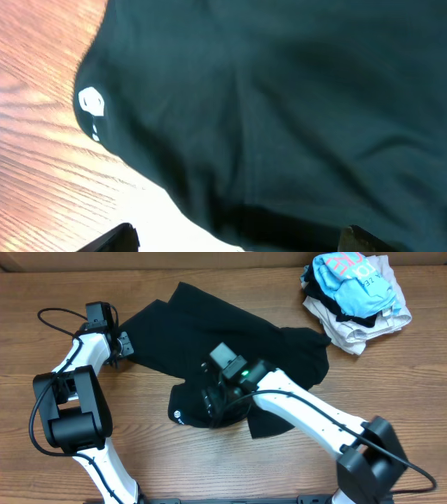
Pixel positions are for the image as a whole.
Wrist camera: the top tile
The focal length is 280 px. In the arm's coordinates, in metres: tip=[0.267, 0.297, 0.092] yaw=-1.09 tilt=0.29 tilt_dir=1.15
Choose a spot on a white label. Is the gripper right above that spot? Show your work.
White label: pixel (90, 101)
Going straight down, the gripper lands at: (264, 160)
Gap right in the picture ≈ -0.132 m
Gap up in the picture ≈ 0.037 m
Picture right, in the arm's axes = (cos(yaw), sin(yaw)) = (cos(-1.09), sin(-1.09)) = (0.462, -0.887)
Picture up, in the arm's axes = (-sin(yaw), cos(yaw)) = (0.887, 0.462)
Move = gap right × picture right + gap up × picture up = -0.132 × (0.462, -0.887) + 0.037 × (0.887, 0.462) = (-0.028, 0.134) m
New position = tip + move = (0.267, 0.297) + (-0.028, 0.134) = (0.239, 0.431) m
Length of the move = √((-0.028)² + 0.134²) = 0.137 m
Lined up (within 0.02 m)? 0.137 ≥ 0.02, so no
